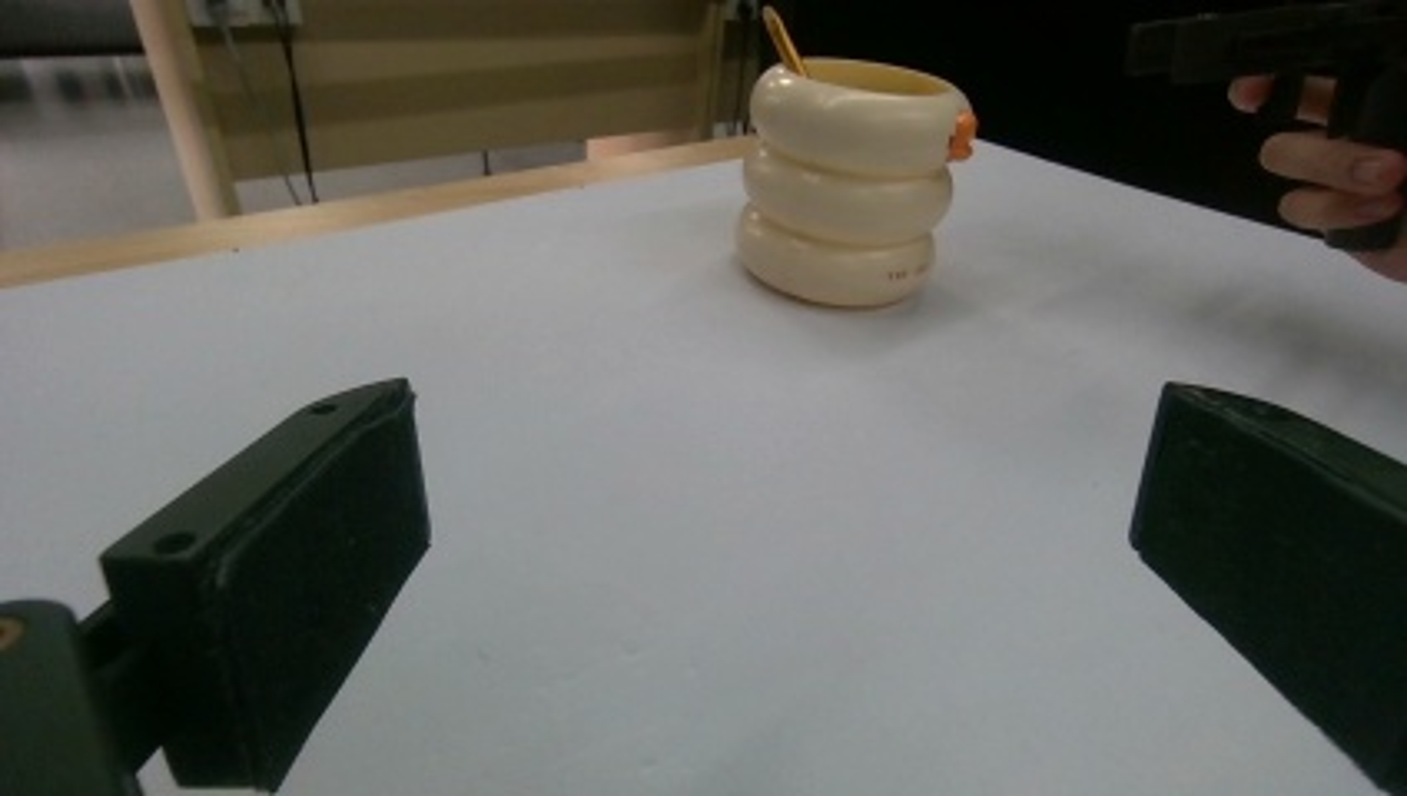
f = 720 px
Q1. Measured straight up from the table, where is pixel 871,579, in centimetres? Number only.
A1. 0.0

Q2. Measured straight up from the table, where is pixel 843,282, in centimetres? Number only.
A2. 1.7

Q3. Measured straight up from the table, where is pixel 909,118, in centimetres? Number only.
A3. 9.2

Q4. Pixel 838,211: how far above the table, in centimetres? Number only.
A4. 5.0

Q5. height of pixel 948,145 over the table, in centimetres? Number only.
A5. 8.1

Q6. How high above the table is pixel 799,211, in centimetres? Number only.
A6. 4.6

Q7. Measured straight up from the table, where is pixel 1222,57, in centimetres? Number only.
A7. 12.5

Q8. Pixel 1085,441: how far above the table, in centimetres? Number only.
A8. 0.0

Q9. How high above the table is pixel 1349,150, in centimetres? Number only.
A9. 9.5

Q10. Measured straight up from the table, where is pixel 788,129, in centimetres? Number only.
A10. 8.0

